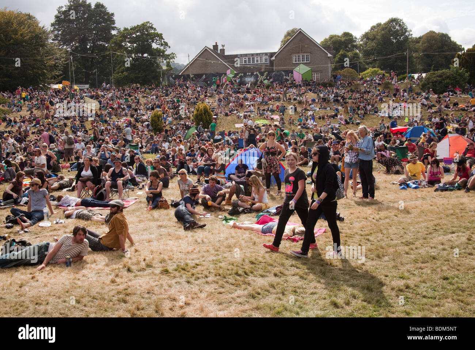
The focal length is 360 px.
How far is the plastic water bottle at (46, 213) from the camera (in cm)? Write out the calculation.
Endpoints: (45, 206), (46, 221)
Physical size ≈ 35.1 cm
Size in the image = √((46 - 45)² + (221 - 206)²) = 15 px
Distance from the camera = focal length · physical size / size in the image = 360 · 35.1 / 15 = 842.4 cm
